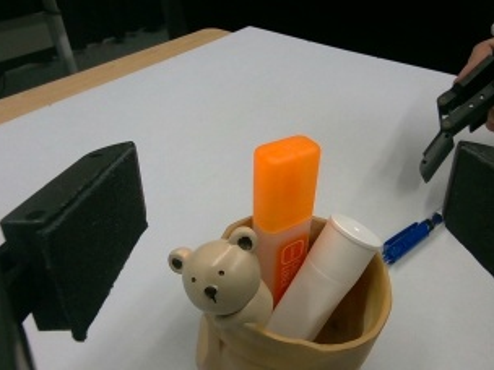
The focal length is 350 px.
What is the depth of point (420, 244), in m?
0.264
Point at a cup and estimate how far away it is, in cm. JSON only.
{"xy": [348, 322], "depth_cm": 17.6}
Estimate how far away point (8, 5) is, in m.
1.727
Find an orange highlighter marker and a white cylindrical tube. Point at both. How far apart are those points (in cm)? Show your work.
Orange highlighter marker: pixel (286, 200), depth ≈ 14.1 cm
White cylindrical tube: pixel (324, 276), depth ≈ 14.7 cm
Offset in the image plane ≈ 3.6 cm
Depth offset = 14.7 − 14.1 = 0.6 cm
Distance = √(offset in the image plane² + depth offset²) = √(3.6² + 0.6²) = 3.6 cm
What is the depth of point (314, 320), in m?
0.152
